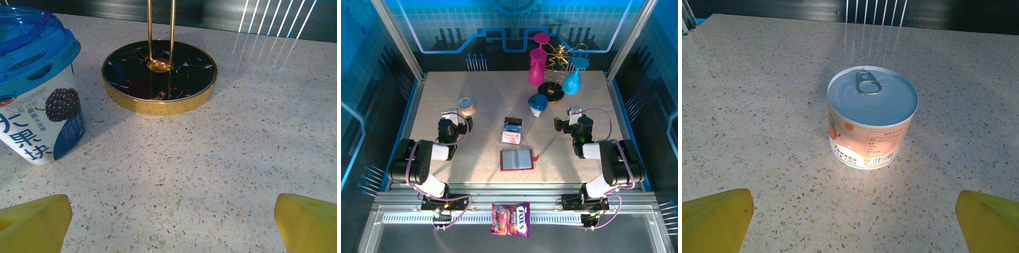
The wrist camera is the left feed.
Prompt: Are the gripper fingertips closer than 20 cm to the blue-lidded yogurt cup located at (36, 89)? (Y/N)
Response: Y

